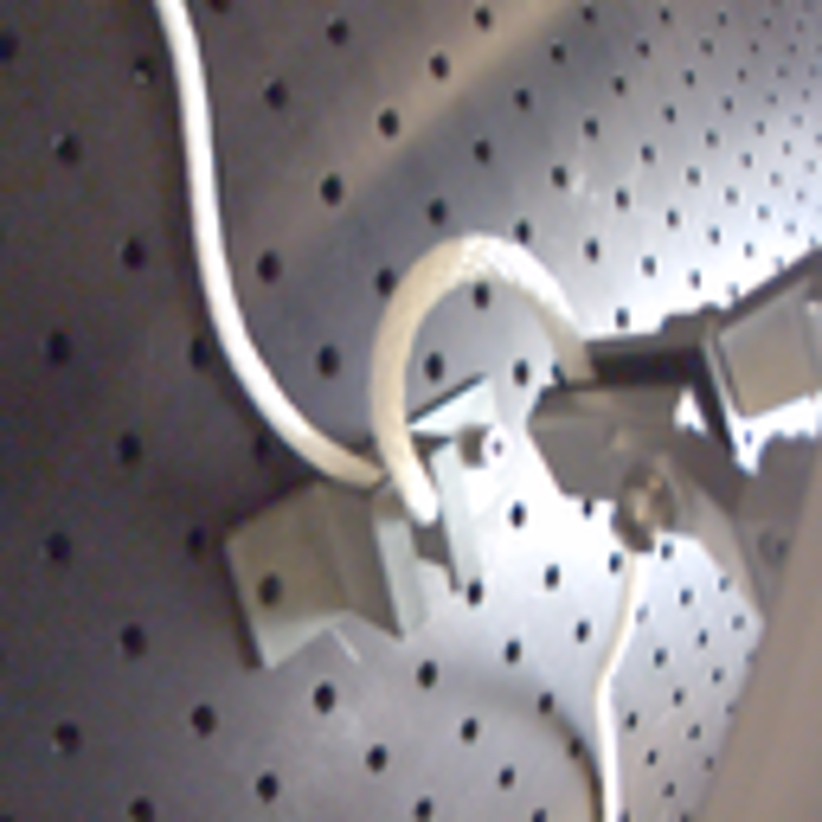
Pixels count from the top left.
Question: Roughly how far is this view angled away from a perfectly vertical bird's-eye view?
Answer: 34 degrees.

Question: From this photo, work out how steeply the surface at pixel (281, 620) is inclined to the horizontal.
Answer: 4 degrees.

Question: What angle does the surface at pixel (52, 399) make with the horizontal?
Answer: 0 degrees.

